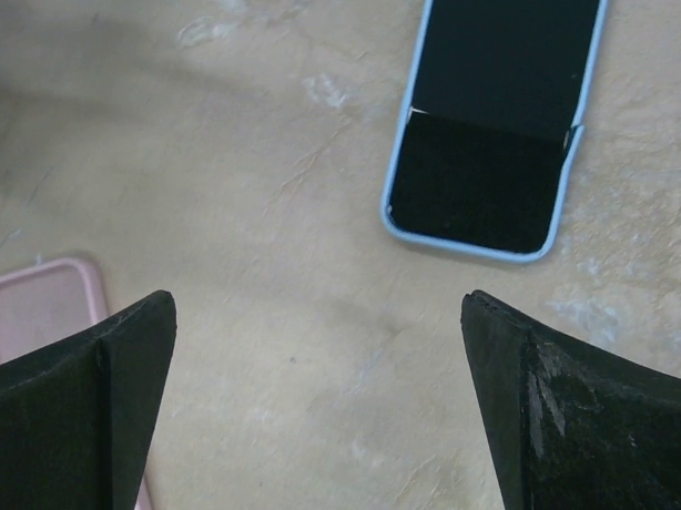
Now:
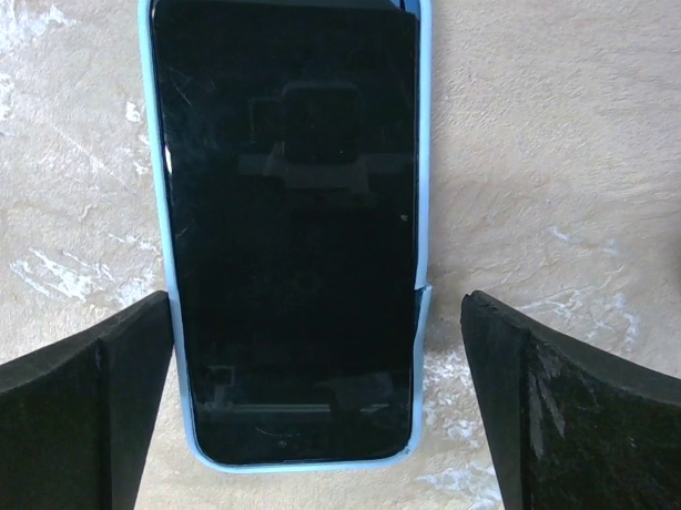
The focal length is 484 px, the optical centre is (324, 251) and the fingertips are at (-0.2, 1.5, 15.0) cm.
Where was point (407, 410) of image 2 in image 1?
[547, 218]
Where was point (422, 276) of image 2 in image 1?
[578, 118]
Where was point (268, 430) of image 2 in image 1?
[441, 211]
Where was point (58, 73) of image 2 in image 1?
out of view
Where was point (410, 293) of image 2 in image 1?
[567, 129]
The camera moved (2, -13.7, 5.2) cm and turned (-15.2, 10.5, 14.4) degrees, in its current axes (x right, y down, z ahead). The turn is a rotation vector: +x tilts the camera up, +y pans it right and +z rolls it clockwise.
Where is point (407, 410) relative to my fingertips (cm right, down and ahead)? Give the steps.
Same point in image 1: (547, 218)
Lens distortion: small
Without the rotation = (547, 218) rotated by (15.2, -10.5, -14.4) degrees = (427, 46)
Parallax in y = 46 − 410 = -364 px
Pixels from centre = 46 − 251 = -205 px
Depth = (focal length × move down − pixels from centre × move ahead) / parallax = (484 × (-13.7) − (-205) × 5.2) / (-364) = (-6630.8 − (-1066)) / (-364) = -5564.8 / (-364) = 15.3 cm
Right of the camera = (x − centre x) × depth / focal length = (407 − 324) × 15.3 / 484 = 2.6 cm
Down from the camera = (y − centre y) × depth / focal length = (410 − 251) × 15.3 / 484 = 5.0 cm
Offset = (right, down, depth) − fingertips = (2.6, 5.0, 15.3) − (-0.2, 1.5, 15.0) = (2.8, 3.5, 0.3) cm
Between the fingers? no
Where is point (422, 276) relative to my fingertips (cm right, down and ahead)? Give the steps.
Same point in image 1: (578, 118)
Lens distortion: small
Without the rotation = (578, 118) rotated by (15.2, -10.5, -14.4) degrees = (440, -72)
Parallax in y = -72 − 276 = -348 px
Pixels from centre = -72 − 251 = -323 px
Depth = (focal length × move down − pixels from centre × move ahead) / parallax = (484 × (-13.7) − (-323) × 5.2) / (-348) = (-6630.8 − (-1679.6)) / (-348) = -4951.2 / (-348) = 14.2 cm
Right of the camera = (x − centre x) × depth / focal length = (422 − 324) × 14.2 / 484 = 2.9 cm
Down from the camera = (y − centre y) × depth / focal length = (276 − 251) × 14.2 / 484 = 0.7 cm
Offset = (right, down, depth) − fingertips = (2.9, 0.7, 14.2) − (-0.2, 1.5, 15.0) = (3.1, -0.8, -0.8) cm
Between the fingers? maybe
